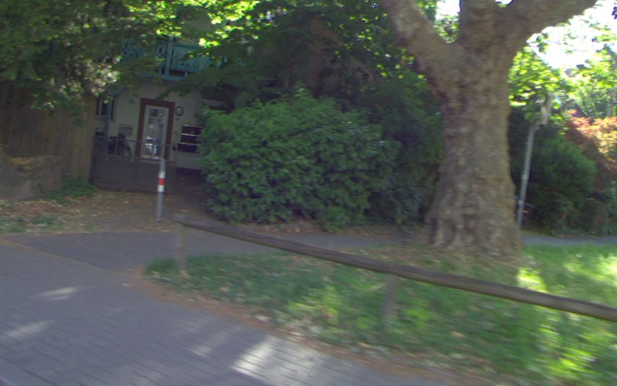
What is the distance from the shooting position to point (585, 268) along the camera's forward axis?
10332 mm

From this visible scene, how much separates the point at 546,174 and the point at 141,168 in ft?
47.9

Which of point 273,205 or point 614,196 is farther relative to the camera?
point 614,196

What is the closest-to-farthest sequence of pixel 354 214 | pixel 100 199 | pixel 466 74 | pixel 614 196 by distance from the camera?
pixel 466 74, pixel 100 199, pixel 354 214, pixel 614 196

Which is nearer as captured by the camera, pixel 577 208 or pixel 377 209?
pixel 377 209

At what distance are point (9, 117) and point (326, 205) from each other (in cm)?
653

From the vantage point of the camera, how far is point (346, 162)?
11.1m

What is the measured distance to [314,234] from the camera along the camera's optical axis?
10588 mm

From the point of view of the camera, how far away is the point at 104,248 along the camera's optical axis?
6963 millimetres

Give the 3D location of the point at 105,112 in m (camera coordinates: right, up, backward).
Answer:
(-8.28, 3.17, -24.37)

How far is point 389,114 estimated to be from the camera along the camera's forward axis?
557 inches

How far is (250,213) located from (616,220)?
23652mm

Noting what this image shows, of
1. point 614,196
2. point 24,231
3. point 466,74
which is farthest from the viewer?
point 614,196

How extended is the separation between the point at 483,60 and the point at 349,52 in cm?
519

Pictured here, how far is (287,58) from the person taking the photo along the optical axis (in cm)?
1684

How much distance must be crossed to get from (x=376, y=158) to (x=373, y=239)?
6.05 ft

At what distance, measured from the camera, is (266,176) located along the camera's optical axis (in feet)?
33.1

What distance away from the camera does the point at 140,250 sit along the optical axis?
282 inches

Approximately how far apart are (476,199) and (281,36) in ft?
22.1

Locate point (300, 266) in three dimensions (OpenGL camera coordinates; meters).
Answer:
(-0.09, -0.85, -7.19)

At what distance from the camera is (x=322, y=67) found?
16.7 m

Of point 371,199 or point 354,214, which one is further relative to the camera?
point 371,199

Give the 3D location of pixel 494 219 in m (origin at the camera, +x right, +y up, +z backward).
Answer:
(2.94, -0.40, -9.34)
